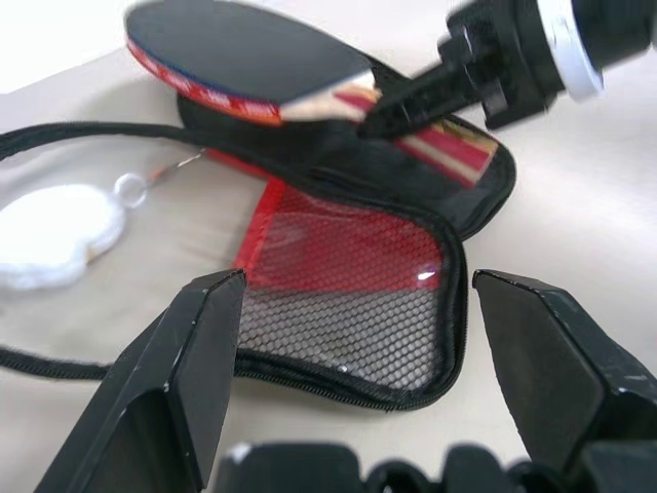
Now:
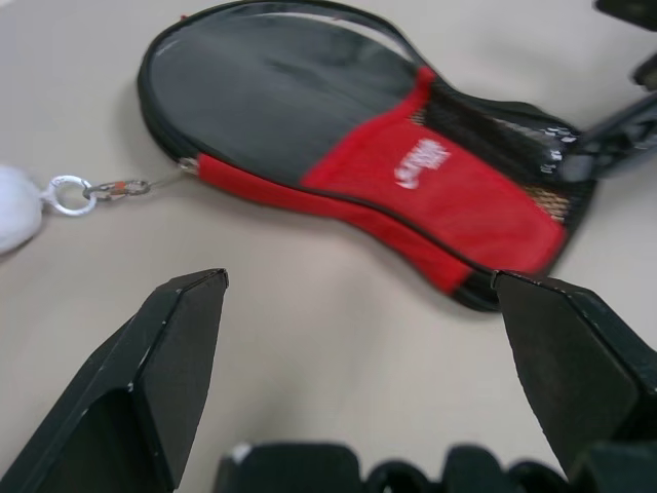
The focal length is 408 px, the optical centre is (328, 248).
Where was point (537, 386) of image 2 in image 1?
on the gripper
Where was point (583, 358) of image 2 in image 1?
on the gripper
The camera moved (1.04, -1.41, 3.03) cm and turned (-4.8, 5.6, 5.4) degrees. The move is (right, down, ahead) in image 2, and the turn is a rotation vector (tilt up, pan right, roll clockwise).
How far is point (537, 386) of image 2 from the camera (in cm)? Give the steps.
Match in image 1: it moves with the camera, so can't triangulate
Estimated depth ≈ 8.2 cm
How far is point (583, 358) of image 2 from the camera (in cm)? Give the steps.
Match in image 1: it moves with the camera, so can't triangulate
Estimated depth ≈ 6.8 cm
